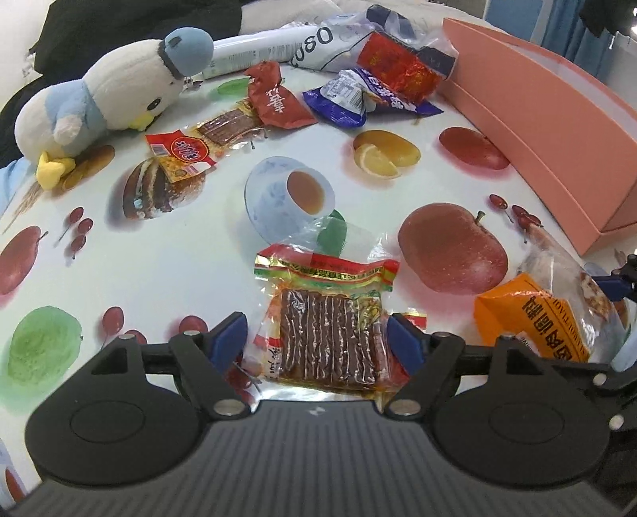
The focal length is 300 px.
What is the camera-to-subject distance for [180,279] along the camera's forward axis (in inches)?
6.90

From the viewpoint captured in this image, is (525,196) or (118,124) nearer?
(525,196)

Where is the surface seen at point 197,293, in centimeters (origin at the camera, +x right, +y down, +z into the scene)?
(-7.3, 2.7, 17.0)

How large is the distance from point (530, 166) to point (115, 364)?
1.137ft

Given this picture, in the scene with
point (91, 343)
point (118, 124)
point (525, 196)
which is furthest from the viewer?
point (118, 124)

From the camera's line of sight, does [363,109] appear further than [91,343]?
Yes

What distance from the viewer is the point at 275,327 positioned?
0.151m

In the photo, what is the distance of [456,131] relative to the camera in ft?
0.980

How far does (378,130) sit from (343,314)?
212 mm

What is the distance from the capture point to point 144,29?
34.4 cm

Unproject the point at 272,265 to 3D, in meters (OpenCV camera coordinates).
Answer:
(-0.027, 0.009, 0.172)

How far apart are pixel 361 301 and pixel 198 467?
12.9 centimetres

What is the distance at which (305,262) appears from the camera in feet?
0.568

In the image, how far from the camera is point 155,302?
0.164 meters

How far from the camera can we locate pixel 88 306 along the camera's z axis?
15.5cm

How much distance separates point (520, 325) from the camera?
128 mm

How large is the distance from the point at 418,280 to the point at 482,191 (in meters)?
0.126

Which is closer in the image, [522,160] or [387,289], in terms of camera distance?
[387,289]

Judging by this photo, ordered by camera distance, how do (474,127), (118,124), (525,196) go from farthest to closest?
1. (474,127)
2. (118,124)
3. (525,196)

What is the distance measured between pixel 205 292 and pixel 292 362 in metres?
0.071

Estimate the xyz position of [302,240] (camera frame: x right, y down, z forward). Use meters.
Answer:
(-0.010, -0.006, 0.196)

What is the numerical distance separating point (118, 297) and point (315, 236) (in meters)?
0.141

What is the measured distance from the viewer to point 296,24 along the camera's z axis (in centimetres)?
43.4
